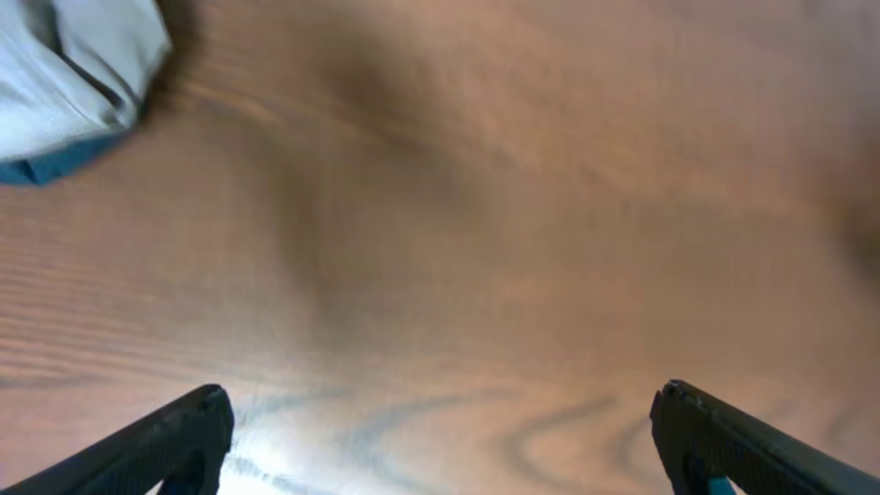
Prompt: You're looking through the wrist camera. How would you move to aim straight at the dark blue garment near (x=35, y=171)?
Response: 8.7 inches left, 0.2 inches up

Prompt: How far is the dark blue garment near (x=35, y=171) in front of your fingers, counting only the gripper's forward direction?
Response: about 6.4 inches

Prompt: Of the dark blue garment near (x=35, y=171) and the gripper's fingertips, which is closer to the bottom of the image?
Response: the gripper's fingertips

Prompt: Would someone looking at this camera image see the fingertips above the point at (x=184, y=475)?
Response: yes

